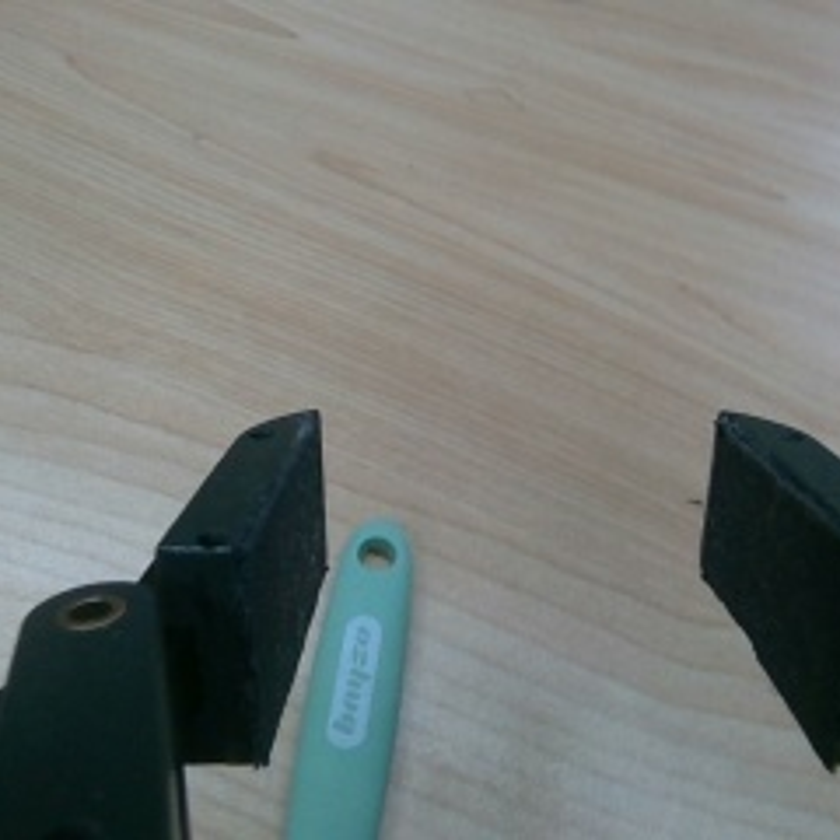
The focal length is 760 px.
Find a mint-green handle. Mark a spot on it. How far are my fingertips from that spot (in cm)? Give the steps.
Where the fingertips would meet: at (513, 463), depth: about 11.2 cm
Mint-green handle: at (348, 722), depth: about 13.8 cm
Forward = object depth - fingertip depth = 13.8 - 11.2 = 2.6 cm
Right of the fingertips: about -2.8 cm
Down from the fingertips: about 4.9 cm
Straight-line distance = sqrt(forward^2 + right^2 + down^2) = sqrt(2.6^2 + (-2.8)^2 + 4.9^2) = 6.2 cm
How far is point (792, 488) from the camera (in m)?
0.08
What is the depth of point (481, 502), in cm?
17.6
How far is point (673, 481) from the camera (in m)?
0.18
